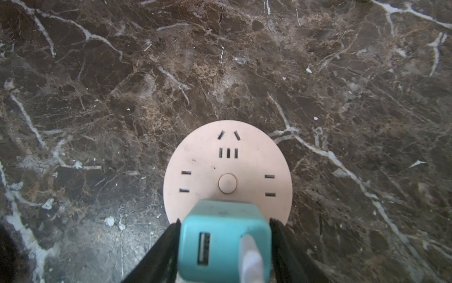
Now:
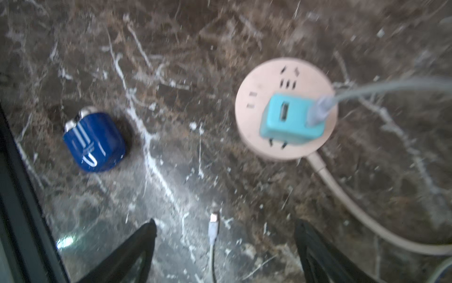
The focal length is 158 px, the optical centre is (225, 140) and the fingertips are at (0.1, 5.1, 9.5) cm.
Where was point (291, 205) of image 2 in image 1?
out of view
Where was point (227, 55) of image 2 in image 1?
[149, 116]
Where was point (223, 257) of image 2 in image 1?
out of view
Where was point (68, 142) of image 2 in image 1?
out of view
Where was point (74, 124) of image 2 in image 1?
out of view
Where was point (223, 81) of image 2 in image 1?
[146, 149]
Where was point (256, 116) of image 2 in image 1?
[192, 204]
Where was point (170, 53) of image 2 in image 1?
[73, 124]
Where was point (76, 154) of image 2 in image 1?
out of view
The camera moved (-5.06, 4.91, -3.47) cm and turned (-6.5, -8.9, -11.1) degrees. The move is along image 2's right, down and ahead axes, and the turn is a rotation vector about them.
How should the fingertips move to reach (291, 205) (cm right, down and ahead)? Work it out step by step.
Match in image 1: out of view, so can't triangulate
Depth: about 17.1 cm
Right of the camera: about 7.1 cm
Down from the camera: about 6.5 cm
From the fingertips = (right, down, depth) - fingertips = (7.1, 6.5, 17.1) - (0.1, 5.1, 9.5) = (7.0, 1.4, 7.6) cm
Between the fingers? no
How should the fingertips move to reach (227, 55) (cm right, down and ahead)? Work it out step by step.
Match in image 1: (149, 116)
Lens distortion: small
Without the rotation = (149, 116) rotated by (6.5, 8.9, 11.1) degrees = (183, 88)
Parallax in x = 183 - 227 = -44 px
Pixels from centre = 183 - 225 = -42 px
Depth = (focal length * move right - pixels from centre * move ahead) / parallax = (158 * (-5.06) - (-42) * (-3.47)) / (-44) = (-799.48 - 145.74) / (-44) = -945.22 / (-44) = 21.5 cm
Right of the camera: about 0.3 cm
Down from the camera: about -10.8 cm
From the fingertips = (right, down, depth) - fingertips = (0.3, -10.8, 21.5) - (0.1, 5.1, 9.5) = (0.2, -15.9, 12.0) cm
Between the fingers? no
